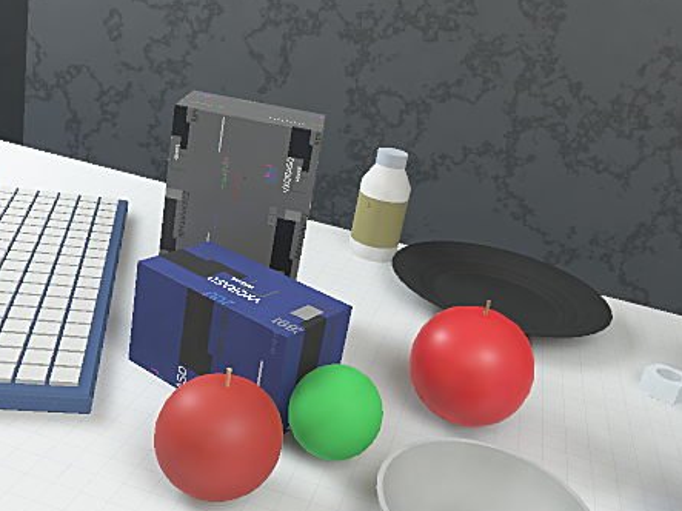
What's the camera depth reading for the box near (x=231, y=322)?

approximately 0.472 meters

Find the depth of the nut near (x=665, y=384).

approximately 0.621 meters

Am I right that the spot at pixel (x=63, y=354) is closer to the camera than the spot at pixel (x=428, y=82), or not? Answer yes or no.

yes

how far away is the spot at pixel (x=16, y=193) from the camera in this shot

approximately 0.747 meters

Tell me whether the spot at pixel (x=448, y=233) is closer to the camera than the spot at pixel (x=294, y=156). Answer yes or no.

no

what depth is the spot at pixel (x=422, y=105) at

approximately 1.007 meters

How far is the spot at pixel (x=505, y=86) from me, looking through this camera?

approximately 0.976 meters

